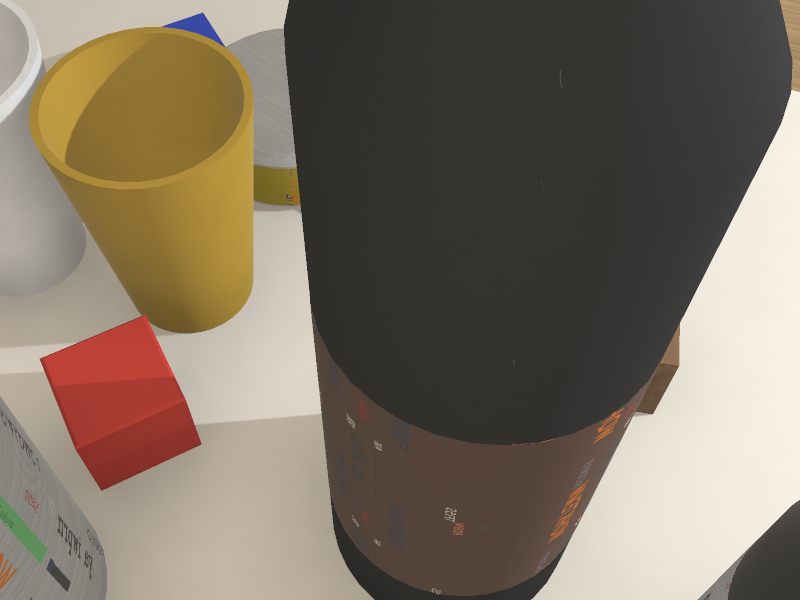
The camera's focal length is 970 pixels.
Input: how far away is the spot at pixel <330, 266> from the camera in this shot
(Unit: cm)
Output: 18.9
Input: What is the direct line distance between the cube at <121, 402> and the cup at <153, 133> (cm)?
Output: 10.8
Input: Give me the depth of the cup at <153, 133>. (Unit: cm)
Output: 38.1
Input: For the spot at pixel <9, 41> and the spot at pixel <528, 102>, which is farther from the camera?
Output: spot at pixel <9, 41>
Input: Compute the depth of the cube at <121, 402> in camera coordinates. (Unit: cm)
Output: 34.2
